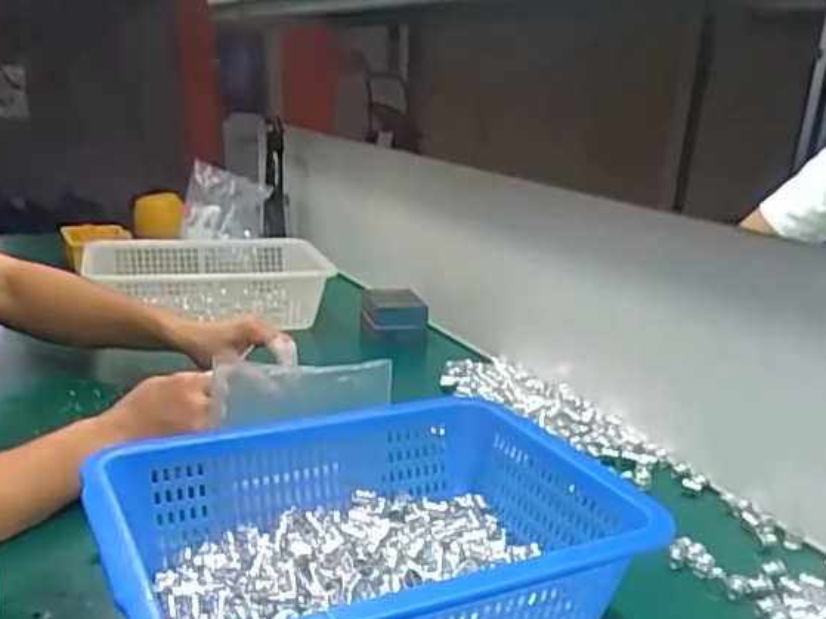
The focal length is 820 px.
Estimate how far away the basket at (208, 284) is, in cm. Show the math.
Edges: (82, 252), (325, 288)
True size ≈ 33.0 cm
Size in the image = √((325 − 82)² + (288 − 252)²) = 246 px
Depth = focal length × true size / size in the image = 820 × 33.0 / 246 = 110.0 cm
